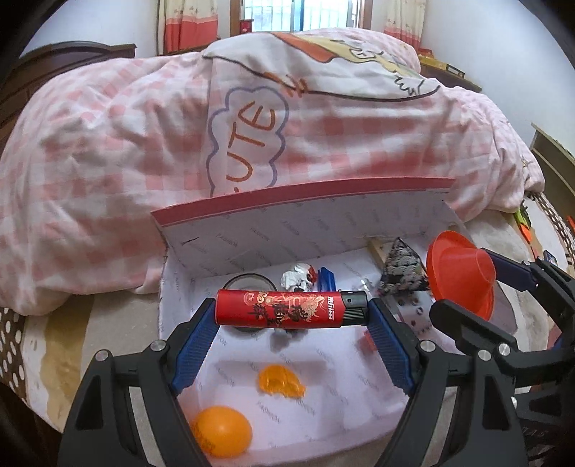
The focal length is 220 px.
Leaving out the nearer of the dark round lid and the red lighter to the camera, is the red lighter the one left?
no
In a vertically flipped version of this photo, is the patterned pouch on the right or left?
right
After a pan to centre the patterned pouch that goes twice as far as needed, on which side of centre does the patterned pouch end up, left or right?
left
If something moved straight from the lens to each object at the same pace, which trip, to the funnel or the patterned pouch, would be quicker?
the funnel
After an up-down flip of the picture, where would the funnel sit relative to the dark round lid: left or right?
right
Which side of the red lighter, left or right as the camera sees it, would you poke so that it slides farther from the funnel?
right
